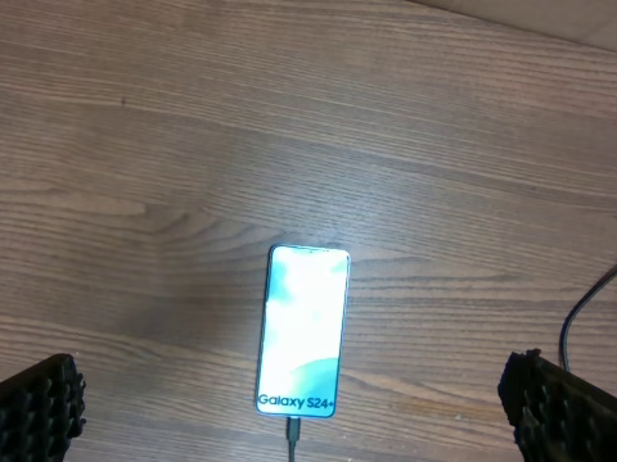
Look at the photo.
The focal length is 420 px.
- Figure out the length of the phone. Tell me briefly.
- Around 15.7 cm long.
- Can you estimate how wide the phone actually is? Tell me briefly.
- Around 7.6 cm across.
- From this vantage point, how far off is the phone? Tell me briefly.
- Maybe 39.2 cm.
